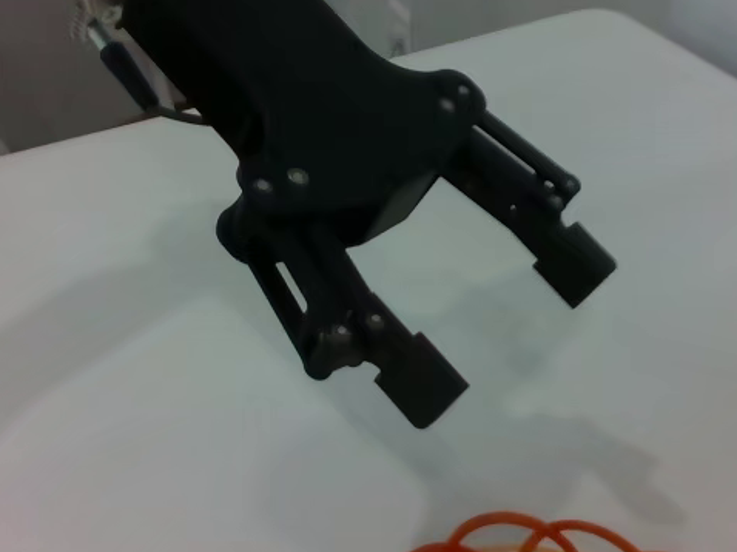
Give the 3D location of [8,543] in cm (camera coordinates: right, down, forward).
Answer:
(-14.5, 10.8, 38.4)

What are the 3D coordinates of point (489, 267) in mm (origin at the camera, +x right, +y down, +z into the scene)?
(66, -5, 503)

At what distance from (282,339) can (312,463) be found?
83 millimetres

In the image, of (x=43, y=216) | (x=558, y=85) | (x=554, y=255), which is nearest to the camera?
(x=554, y=255)

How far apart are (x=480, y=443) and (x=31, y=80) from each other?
5.347ft

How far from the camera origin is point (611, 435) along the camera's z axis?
404 mm

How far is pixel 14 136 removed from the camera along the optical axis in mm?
1893

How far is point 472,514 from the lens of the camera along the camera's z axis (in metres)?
0.38

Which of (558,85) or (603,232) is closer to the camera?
(603,232)

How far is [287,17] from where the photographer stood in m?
0.25

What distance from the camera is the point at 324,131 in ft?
0.80

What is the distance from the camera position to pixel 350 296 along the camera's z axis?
23.9 centimetres

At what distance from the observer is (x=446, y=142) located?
259mm

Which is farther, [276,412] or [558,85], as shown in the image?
[558,85]

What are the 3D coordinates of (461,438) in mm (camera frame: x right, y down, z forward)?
(41, 72, 409)

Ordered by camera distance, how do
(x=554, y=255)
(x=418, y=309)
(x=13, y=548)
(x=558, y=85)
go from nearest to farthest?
(x=554, y=255) < (x=13, y=548) < (x=418, y=309) < (x=558, y=85)

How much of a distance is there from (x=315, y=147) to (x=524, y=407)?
0.22 m

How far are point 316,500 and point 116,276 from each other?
20.1cm

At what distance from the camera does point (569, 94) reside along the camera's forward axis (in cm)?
65.0

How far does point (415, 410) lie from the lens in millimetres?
245

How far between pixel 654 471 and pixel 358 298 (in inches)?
8.10

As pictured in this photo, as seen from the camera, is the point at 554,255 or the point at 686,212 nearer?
the point at 554,255

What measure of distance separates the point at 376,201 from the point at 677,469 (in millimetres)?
215
